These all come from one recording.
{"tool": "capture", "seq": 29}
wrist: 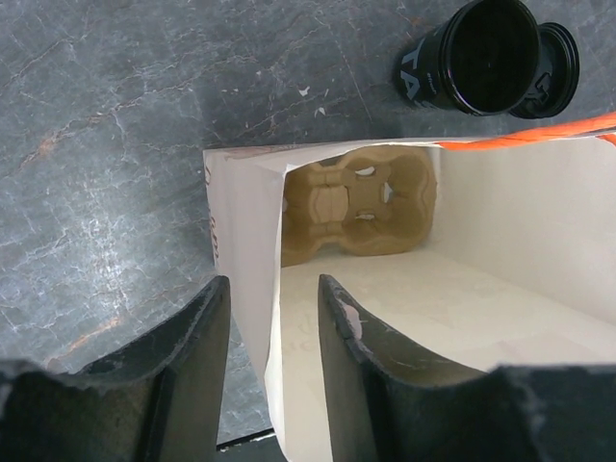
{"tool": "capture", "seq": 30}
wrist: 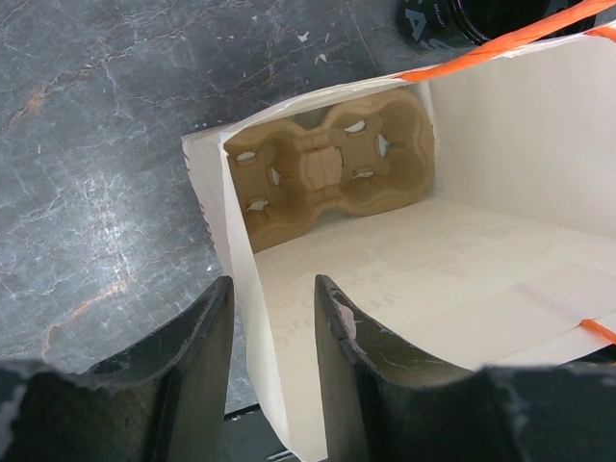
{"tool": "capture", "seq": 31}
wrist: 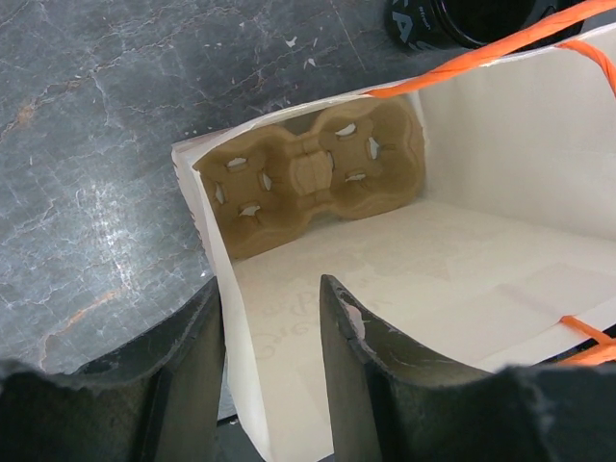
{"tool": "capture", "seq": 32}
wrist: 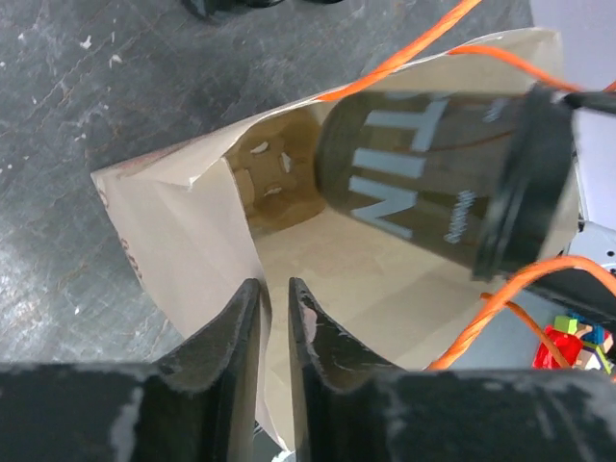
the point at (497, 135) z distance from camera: 6.5 inches
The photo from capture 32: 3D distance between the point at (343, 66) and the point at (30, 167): 13.1 inches
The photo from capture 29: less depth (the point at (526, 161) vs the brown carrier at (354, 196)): The point at (526, 161)
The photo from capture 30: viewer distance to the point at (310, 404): 6.8 inches
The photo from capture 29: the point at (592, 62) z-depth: 19.7 inches
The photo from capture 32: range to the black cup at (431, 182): 7.0 inches
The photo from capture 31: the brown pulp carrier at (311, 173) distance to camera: 14.4 inches
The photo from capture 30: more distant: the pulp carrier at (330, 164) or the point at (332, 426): The pulp carrier at (330, 164)
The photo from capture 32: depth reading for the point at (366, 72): 19.3 inches
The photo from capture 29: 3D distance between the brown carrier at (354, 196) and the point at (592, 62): 13.3 inches
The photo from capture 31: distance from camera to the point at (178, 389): 2.8 inches
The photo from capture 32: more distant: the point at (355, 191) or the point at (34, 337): The point at (34, 337)
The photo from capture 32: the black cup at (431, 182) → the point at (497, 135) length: 1.2 inches
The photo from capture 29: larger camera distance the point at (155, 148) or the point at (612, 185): The point at (155, 148)
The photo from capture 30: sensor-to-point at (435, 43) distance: 14.4 inches
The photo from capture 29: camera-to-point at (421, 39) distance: 14.7 inches
